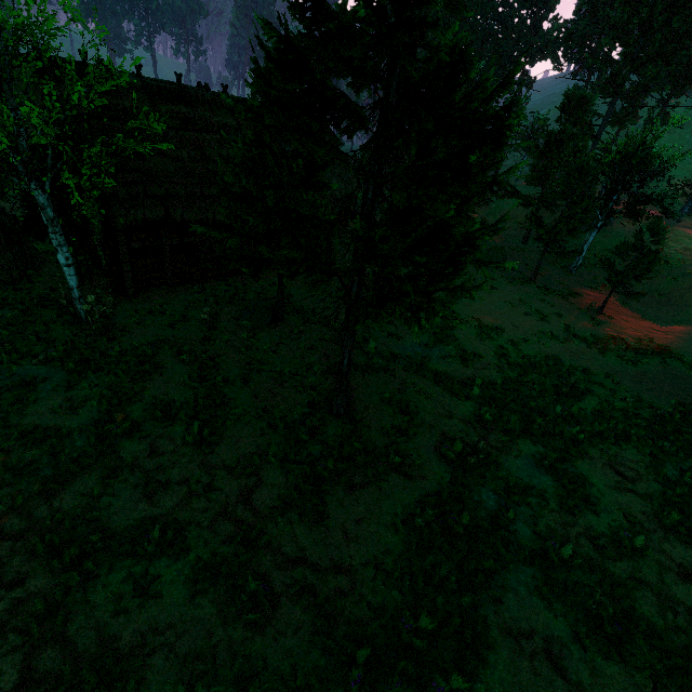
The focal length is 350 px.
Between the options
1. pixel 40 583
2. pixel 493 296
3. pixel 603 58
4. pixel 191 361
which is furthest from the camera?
pixel 603 58

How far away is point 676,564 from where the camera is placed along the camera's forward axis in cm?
779

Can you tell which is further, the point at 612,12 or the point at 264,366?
the point at 612,12

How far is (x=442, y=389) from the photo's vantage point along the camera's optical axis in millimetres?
12289

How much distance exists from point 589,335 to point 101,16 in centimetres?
11459

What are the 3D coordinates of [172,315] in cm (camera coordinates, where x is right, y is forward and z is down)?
(-714, 1423, -127)

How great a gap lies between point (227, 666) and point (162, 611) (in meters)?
1.46

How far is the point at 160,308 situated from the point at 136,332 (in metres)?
1.85

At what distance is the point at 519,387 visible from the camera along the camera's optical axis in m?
14.0

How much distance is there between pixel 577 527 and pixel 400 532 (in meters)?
4.37

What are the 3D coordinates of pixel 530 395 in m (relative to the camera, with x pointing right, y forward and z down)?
(7.35, 13.80, 1.96)

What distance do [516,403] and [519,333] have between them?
6.83 metres

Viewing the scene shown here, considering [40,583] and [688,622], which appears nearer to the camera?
[40,583]

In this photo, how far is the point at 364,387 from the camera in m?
11.2

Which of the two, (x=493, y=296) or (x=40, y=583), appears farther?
(x=493, y=296)

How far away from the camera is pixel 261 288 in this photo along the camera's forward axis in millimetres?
17688

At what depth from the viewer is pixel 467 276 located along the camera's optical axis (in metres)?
25.8

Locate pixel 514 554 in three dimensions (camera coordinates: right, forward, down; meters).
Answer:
(3.61, 7.43, 4.47)

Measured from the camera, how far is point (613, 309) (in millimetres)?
24734

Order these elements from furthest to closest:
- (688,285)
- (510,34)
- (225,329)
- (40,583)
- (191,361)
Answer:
(510,34), (688,285), (225,329), (191,361), (40,583)

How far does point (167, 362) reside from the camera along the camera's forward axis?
11.7 m

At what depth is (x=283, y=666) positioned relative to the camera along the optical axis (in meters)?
5.60

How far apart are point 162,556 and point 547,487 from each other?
359 inches
